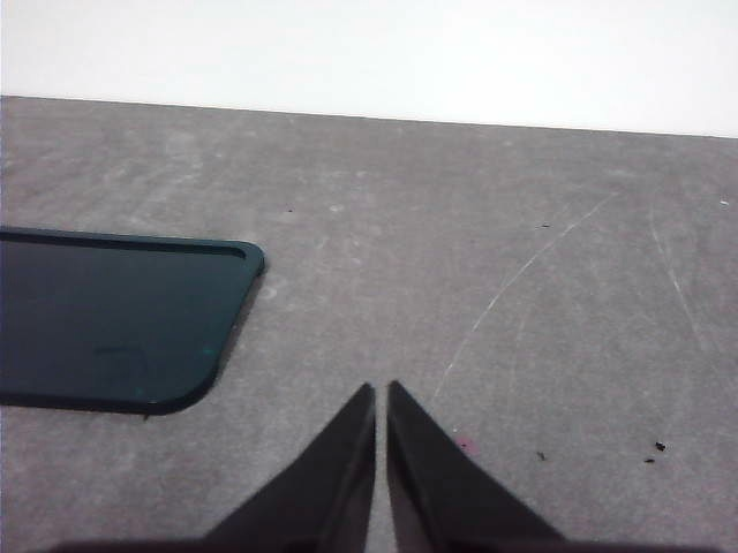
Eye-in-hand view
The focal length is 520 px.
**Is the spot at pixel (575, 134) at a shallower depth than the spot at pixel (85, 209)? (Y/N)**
N

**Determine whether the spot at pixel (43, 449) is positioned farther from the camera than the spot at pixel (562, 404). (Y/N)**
N

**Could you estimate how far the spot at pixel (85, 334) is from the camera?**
around 303 millimetres

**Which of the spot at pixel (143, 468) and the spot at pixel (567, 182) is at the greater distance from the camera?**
the spot at pixel (567, 182)

